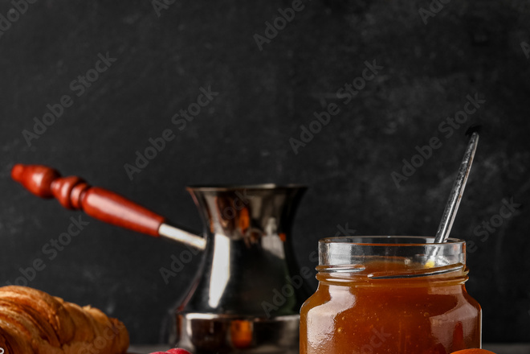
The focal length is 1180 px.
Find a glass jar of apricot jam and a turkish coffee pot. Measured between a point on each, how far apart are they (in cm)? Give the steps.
Glass jar of apricot jam: pixel (379, 333), depth ~ 52.6 cm
Turkish coffee pot: pixel (228, 268), depth ~ 69.7 cm
Difference across the image ~ 9.4 cm
Depth difference = 69.7 - 52.6 = 17.1 cm
Distance = sqrt(difference across the image**2 + depth difference**2) = sqrt(9.4**2 + 17.1**2) = 19.5 cm
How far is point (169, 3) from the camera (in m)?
0.829
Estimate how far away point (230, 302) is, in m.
0.691
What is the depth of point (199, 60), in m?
0.832
